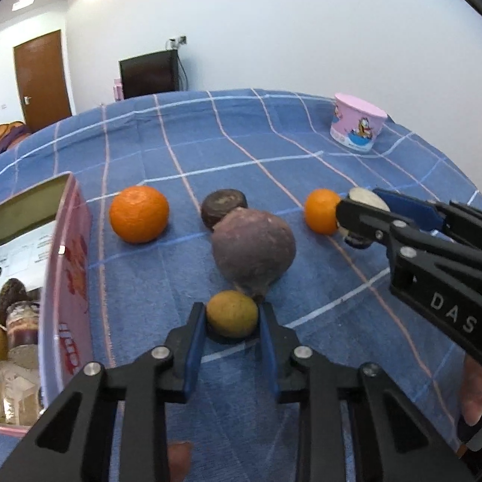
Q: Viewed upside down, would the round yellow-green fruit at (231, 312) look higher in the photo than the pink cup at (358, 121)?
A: yes
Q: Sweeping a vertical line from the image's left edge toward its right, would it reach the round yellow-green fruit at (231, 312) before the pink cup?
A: yes
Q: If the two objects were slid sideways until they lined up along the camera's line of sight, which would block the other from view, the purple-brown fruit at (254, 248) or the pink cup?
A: the purple-brown fruit
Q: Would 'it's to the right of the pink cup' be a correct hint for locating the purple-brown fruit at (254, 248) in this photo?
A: no
